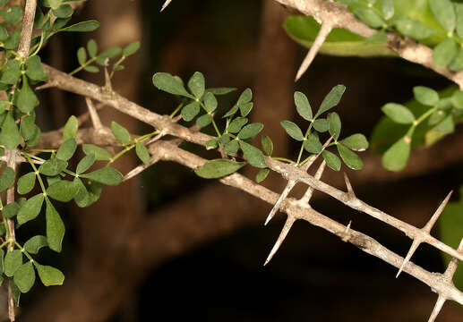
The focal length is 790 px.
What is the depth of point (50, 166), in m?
0.182
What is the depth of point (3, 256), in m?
0.187
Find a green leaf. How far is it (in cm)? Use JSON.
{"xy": [54, 227], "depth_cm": 18.1}
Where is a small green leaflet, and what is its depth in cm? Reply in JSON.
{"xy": [218, 168], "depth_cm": 19.1}
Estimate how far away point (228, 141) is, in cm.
18.8
